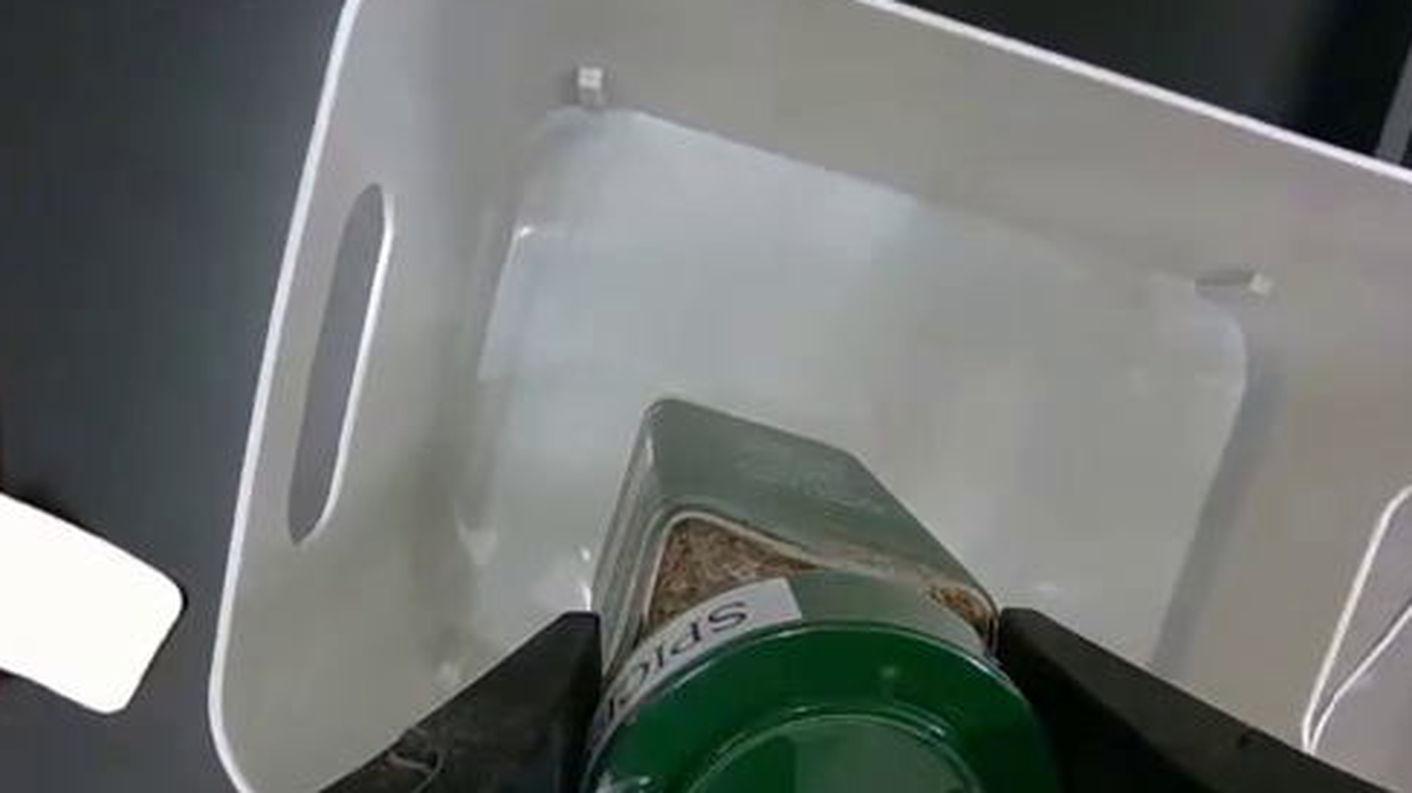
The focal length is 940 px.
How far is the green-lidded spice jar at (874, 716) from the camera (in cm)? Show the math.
True size ≈ 3.9 cm
Endpoints: (599, 711), (1033, 720)
Size in pixels = sqrt((1033 - 599)^2 + (720 - 711)^2) = 434 px
Depth = focal length * true size / size in pixels = 940 * 3.9 / 434 = 8.4 cm
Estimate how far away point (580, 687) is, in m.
0.087
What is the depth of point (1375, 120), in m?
0.203
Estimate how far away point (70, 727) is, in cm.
21.4
